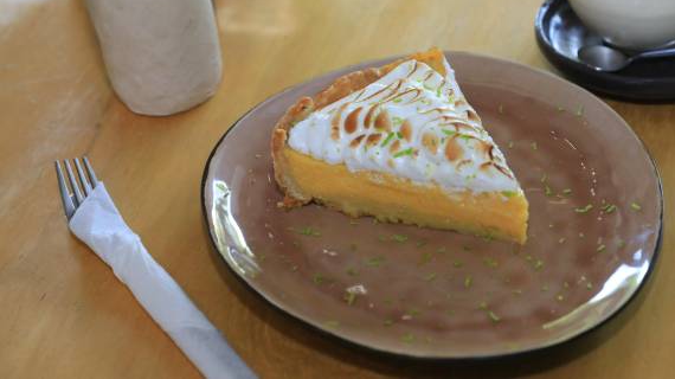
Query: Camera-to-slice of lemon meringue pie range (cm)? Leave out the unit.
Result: 70.2
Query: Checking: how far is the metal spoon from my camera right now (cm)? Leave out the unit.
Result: 80.7
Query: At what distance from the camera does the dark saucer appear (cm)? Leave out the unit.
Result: 80.8
